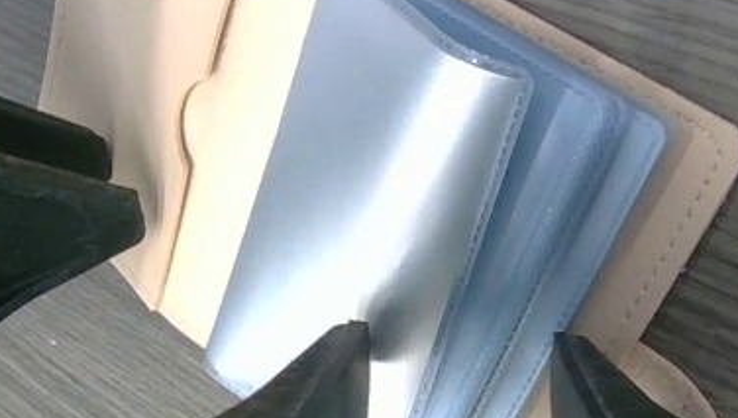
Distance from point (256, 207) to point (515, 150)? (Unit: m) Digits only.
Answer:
0.068
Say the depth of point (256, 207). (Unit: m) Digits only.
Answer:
0.186
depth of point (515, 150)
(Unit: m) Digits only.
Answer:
0.138
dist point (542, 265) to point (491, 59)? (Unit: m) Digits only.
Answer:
0.035
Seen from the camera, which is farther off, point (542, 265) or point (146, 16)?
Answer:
point (146, 16)
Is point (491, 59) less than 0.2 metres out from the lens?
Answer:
Yes
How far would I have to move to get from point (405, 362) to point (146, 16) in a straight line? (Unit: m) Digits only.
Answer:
0.101
